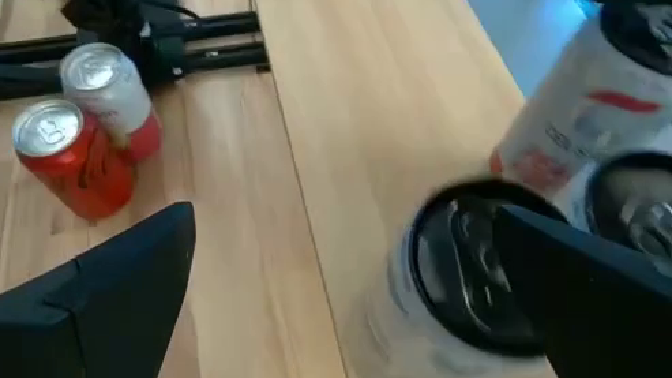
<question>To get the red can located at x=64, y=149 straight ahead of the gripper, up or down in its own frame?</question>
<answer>down</answer>
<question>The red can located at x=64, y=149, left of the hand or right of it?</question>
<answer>left</answer>
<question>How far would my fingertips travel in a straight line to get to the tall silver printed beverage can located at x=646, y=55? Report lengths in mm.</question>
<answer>149</answer>
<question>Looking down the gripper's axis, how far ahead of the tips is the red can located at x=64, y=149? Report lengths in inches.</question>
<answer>9.0</answer>
